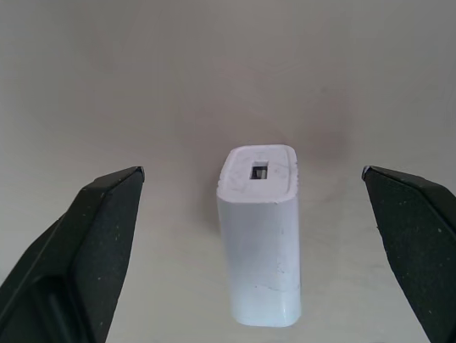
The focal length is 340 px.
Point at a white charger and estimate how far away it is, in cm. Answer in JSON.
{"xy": [258, 186], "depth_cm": 10.3}
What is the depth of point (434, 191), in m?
0.074
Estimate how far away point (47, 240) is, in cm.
6.4
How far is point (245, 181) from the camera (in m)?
0.105
